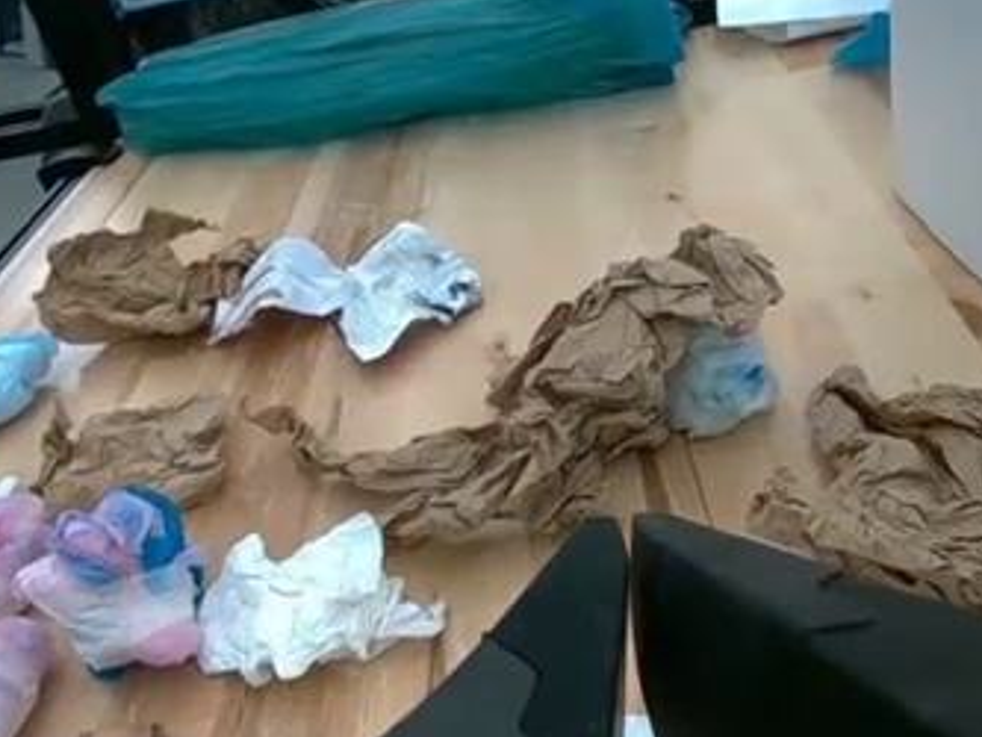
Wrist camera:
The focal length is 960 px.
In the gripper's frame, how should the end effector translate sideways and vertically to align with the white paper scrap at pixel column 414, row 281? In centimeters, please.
6.5 centimeters to the left and 5.4 centimeters down
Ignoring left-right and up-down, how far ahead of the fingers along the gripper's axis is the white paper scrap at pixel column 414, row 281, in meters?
0.334 meters
